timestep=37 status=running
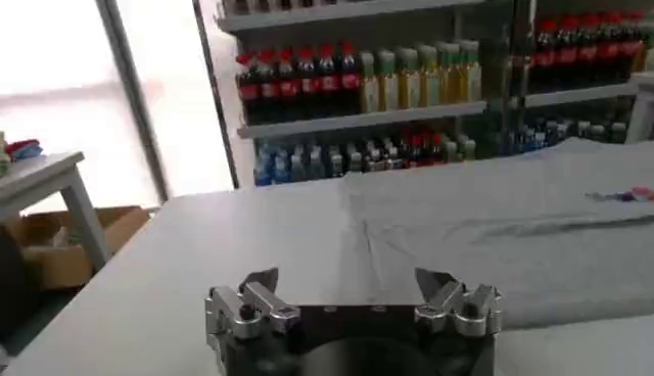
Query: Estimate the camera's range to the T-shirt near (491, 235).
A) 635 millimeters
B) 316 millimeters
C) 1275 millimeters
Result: B) 316 millimeters
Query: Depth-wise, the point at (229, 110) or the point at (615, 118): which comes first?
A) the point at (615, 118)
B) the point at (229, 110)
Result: A) the point at (615, 118)
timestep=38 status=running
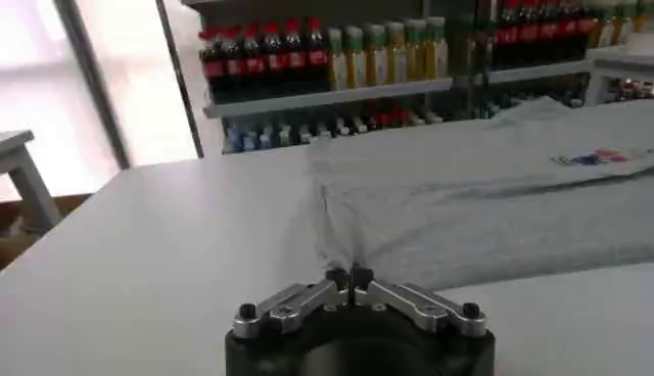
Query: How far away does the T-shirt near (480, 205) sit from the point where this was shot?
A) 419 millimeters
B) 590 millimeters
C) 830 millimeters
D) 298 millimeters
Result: D) 298 millimeters
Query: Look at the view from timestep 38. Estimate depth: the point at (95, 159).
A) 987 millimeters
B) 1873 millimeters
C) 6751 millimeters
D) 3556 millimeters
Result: B) 1873 millimeters
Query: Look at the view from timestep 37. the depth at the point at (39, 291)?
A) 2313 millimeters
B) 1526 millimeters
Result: B) 1526 millimeters
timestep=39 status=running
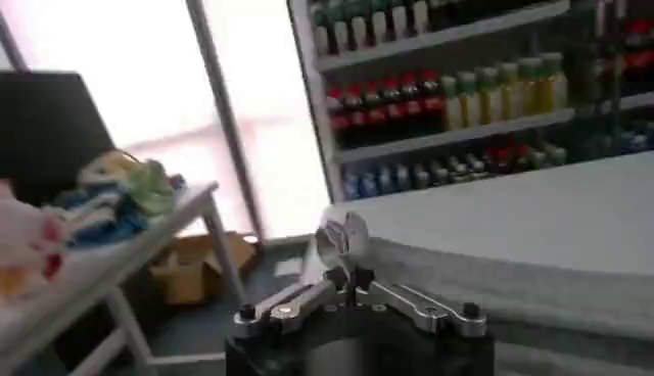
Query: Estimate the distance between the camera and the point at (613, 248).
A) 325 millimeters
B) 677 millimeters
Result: A) 325 millimeters
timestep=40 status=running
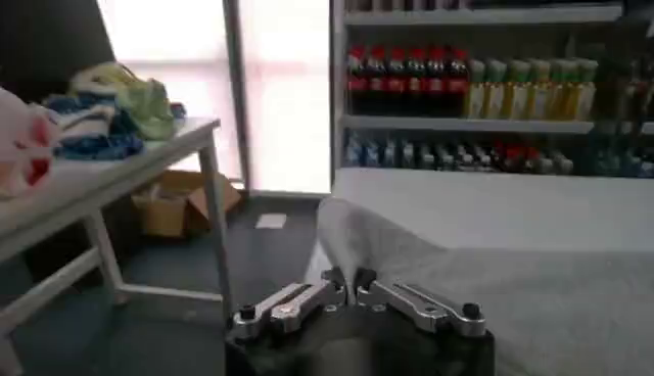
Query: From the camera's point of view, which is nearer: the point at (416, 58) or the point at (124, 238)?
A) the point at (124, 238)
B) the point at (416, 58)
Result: B) the point at (416, 58)
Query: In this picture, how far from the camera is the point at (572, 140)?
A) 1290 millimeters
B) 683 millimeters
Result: A) 1290 millimeters
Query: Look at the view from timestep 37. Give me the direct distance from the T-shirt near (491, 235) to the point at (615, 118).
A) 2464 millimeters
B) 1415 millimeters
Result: B) 1415 millimeters
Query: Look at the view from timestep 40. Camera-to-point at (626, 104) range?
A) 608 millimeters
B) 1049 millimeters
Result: B) 1049 millimeters
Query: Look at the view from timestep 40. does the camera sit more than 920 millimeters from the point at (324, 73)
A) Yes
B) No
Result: A) Yes
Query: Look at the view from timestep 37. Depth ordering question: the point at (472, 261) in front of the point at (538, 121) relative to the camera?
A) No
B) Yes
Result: B) Yes
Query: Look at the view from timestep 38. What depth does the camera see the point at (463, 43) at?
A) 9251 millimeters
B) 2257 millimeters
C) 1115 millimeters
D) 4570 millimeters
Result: C) 1115 millimeters
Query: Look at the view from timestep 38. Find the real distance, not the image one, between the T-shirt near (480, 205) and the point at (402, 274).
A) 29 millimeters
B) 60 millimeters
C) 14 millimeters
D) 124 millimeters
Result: D) 124 millimeters
